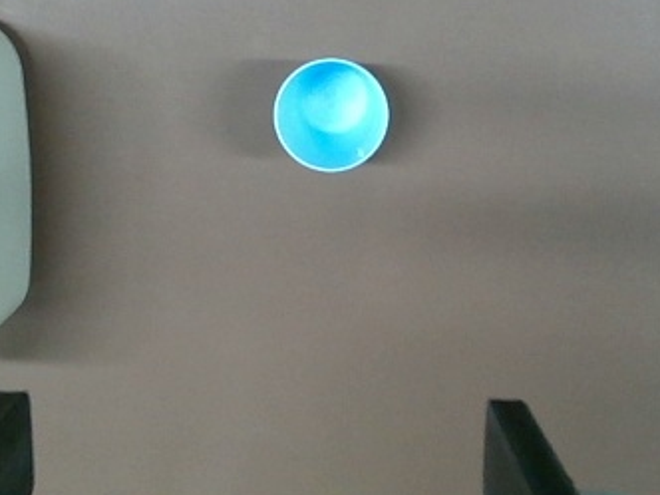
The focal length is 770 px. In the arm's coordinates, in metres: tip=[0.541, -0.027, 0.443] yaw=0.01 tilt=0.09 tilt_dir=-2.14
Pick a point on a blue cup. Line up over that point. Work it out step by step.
Blue cup: pixel (330, 106)
Spot straight below the gripper: (323, 138)
Offset right in the picture ≈ 0.006 m
Offset up in the picture ≈ 0.023 m
Picture right, in the arm's axes = (cos(yaw), sin(yaw)) = (cos(0.01), sin(0.01)) = (1.000, 0.010)
Picture up, in the arm's axes = (-sin(yaw), cos(yaw)) = (-0.010, 1.000)
Move = offset right × picture right + offset up × picture up = 0.006 × (1.000, 0.010) + 0.023 × (-0.010, 1.000) = (0.006, 0.023) m
Target = tip + move = (0.541, -0.027) + (0.006, 0.023) = (0.547, -0.004) m
Distance to move = √(0.006² + 0.023²) = 0.024 m
Already lined up (within 0.02 m)? 0.024 ≥ 0.02, so no
